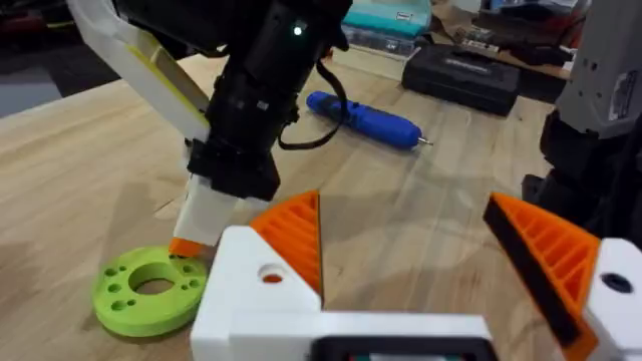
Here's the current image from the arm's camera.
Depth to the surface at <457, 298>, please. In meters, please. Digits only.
0.357
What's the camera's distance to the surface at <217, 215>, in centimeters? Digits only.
28.0
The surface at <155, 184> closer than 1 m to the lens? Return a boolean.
true
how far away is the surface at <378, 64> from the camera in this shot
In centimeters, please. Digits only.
90.0
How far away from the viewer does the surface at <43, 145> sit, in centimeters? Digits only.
48.1
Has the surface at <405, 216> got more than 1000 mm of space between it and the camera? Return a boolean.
false
